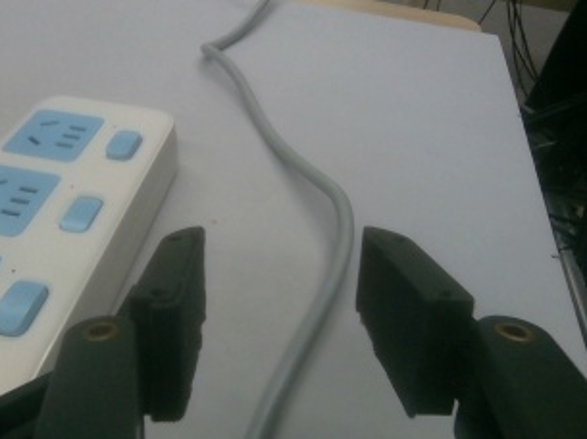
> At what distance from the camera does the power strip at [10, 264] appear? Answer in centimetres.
14.0 centimetres
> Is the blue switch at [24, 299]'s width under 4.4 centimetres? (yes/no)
yes
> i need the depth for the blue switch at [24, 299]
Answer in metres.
0.130 metres
